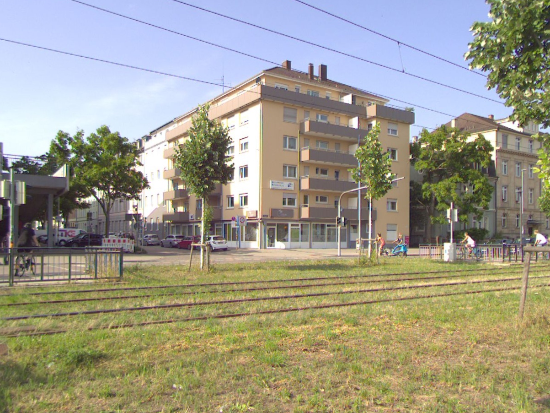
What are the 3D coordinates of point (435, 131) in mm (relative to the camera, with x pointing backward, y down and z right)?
(-50284, -7756, 17264)

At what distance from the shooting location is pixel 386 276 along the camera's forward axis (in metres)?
15.2

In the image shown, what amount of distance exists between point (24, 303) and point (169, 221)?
5523 centimetres

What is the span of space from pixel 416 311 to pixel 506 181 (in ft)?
224

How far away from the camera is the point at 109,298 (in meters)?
9.41

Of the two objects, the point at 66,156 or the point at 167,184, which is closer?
the point at 66,156

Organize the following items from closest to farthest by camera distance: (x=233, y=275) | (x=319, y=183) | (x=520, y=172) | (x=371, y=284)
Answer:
(x=371, y=284)
(x=233, y=275)
(x=319, y=183)
(x=520, y=172)

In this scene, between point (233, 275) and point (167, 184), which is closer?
point (233, 275)

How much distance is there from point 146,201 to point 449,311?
65.7 meters

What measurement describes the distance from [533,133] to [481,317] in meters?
2.96

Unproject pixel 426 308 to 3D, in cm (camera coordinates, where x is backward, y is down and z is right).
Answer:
(-891, 191, 293)

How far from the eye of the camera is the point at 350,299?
9.81 meters

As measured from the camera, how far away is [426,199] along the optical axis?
197 feet

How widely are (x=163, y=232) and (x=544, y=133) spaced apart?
59.9 meters

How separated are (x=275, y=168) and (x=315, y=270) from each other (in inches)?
1136

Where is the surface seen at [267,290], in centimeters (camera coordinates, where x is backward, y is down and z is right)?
(-1121, 202, -21)

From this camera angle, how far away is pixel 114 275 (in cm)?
1256

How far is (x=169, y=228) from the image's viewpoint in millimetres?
62621

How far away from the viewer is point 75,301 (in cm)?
908

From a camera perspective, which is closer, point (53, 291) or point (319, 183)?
point (53, 291)

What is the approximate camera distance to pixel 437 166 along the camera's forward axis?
5580cm

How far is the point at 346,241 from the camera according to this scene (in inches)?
1965

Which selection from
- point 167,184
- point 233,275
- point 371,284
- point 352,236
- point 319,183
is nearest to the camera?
point 371,284
